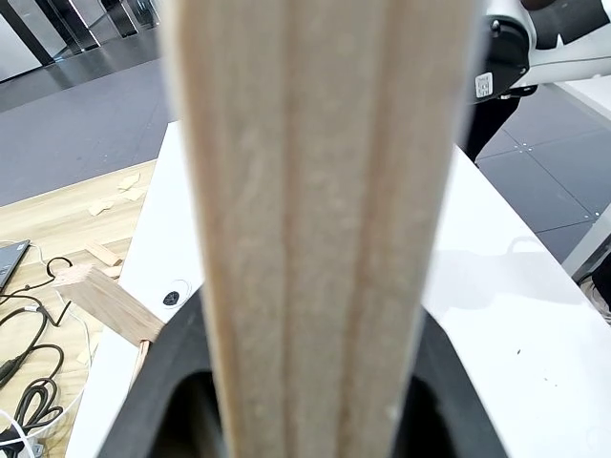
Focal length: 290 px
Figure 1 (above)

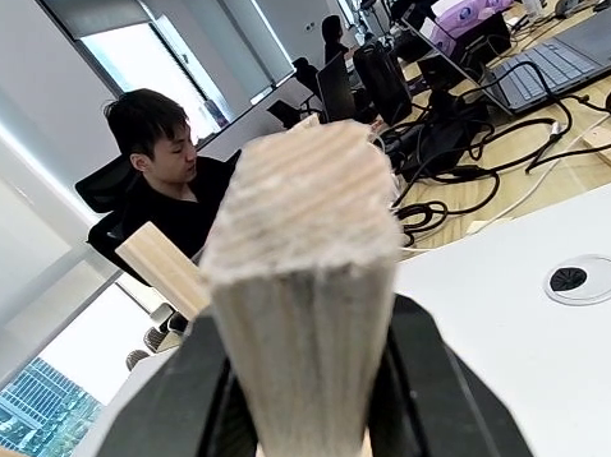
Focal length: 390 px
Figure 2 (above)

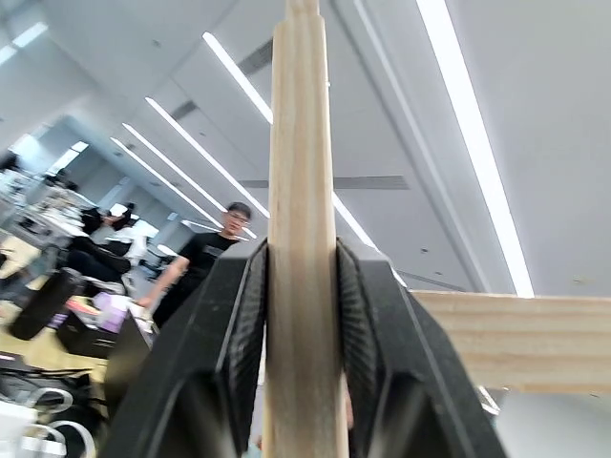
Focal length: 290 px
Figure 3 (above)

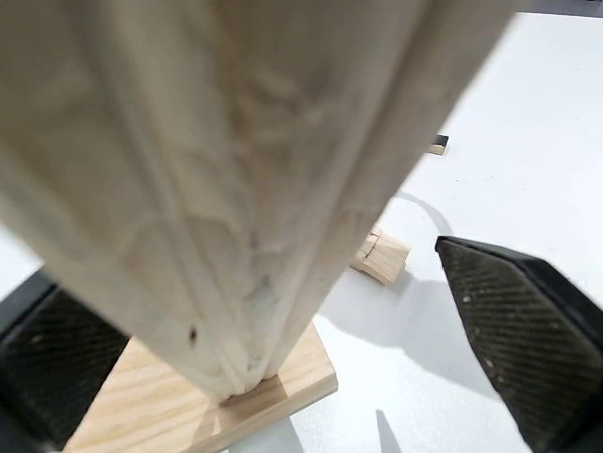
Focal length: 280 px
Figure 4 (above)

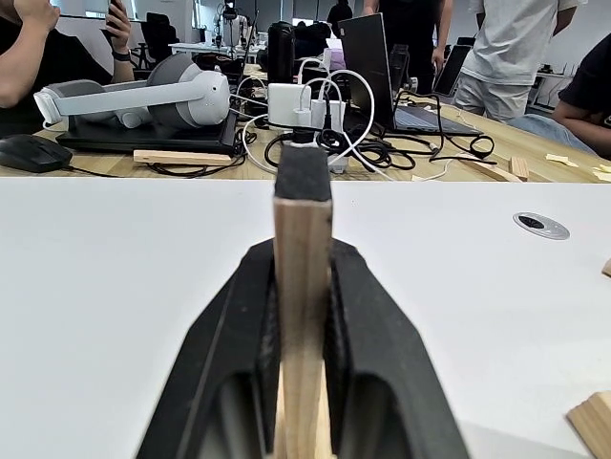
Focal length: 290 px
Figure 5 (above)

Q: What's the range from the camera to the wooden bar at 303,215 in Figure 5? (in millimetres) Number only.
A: 60
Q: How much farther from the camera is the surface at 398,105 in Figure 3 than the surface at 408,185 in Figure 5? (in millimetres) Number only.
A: 1658
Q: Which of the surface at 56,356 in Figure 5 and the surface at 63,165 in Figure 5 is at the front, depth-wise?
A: surface at 56,356 in Figure 5
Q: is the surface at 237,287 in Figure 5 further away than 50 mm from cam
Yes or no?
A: yes
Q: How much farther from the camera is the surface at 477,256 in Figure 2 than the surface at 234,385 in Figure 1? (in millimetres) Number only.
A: 358
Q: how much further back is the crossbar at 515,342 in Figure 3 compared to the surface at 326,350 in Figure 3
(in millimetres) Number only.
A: 22
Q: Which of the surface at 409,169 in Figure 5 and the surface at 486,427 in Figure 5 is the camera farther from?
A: surface at 409,169 in Figure 5
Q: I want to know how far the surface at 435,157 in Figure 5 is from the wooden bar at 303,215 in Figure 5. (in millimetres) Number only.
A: 541
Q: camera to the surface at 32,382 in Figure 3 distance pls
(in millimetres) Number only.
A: 662
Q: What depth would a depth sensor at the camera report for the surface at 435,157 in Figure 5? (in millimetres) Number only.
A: 525
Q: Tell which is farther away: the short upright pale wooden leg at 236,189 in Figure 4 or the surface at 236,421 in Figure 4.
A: surface at 236,421 in Figure 4
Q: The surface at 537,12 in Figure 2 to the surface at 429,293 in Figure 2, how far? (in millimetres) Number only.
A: 1114
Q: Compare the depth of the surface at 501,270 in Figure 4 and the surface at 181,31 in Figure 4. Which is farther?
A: surface at 501,270 in Figure 4
